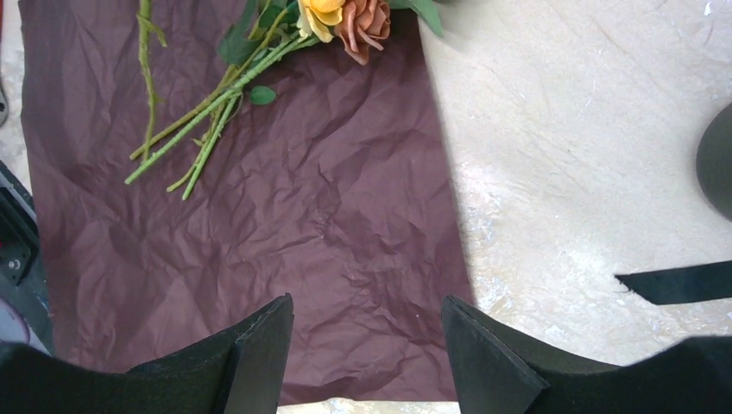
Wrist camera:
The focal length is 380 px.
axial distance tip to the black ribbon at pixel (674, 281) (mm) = 74
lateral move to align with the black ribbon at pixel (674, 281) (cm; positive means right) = 22
